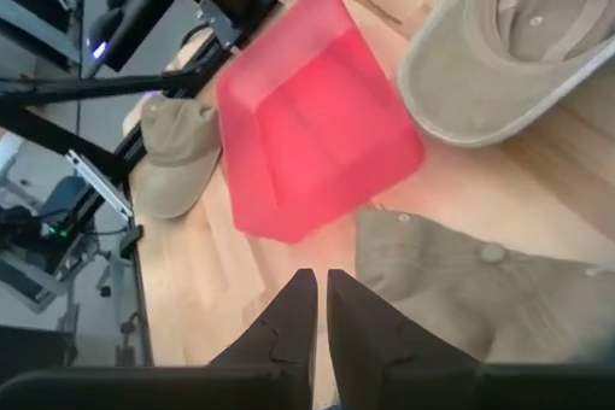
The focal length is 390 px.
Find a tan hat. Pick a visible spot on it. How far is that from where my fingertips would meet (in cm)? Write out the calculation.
Where the fingertips would meet: pixel (323, 286), depth ≈ 10.9 cm
Tan hat: pixel (180, 124), depth ≈ 54.9 cm
Ahead = object depth - fingertip depth = 54.9 - 10.9 = 44.0 cm
Right of the fingertips ≈ -15.8 cm
Down from the fingertips ≈ -15.2 cm
Straight-line distance = √(ahead² + right² + down²) = √(44.0² + (-15.8)² + (-15.2)²) = 49.2 cm
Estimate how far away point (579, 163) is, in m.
0.274
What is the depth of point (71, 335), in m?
2.324
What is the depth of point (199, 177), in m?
0.554
